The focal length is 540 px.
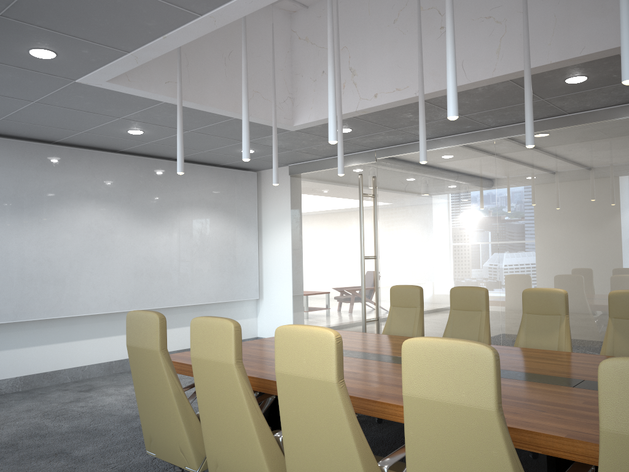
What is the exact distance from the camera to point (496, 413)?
2139 mm

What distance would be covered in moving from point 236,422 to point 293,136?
17.0 feet

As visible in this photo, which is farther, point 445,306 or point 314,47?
point 445,306

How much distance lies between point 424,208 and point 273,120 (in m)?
3.00

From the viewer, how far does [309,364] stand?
279cm

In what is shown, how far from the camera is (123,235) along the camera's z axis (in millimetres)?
8543

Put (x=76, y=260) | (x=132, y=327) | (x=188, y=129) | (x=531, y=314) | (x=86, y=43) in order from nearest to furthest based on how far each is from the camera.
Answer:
1. (x=132, y=327)
2. (x=86, y=43)
3. (x=531, y=314)
4. (x=188, y=129)
5. (x=76, y=260)

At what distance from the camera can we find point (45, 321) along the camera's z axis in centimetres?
782

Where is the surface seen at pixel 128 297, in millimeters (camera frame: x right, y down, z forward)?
(-2922, 961, 8566)

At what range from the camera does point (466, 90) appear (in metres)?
5.82

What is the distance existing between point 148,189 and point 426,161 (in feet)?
17.5

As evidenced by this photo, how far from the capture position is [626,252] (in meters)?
6.48

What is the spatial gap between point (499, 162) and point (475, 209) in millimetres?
724

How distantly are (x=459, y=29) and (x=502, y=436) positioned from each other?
4589mm

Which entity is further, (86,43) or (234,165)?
(234,165)

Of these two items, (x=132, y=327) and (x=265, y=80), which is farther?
(x=265, y=80)

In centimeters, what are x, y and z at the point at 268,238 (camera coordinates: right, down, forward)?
(-91, 5, 1067)

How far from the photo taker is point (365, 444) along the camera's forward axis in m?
2.74

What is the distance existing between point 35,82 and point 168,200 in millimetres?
4038

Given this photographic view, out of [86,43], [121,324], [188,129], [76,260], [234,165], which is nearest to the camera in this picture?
[86,43]

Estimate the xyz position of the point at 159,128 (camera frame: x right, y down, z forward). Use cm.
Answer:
(-205, -142, 718)

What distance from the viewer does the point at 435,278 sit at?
26.8 ft

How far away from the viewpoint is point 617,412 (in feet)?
6.06
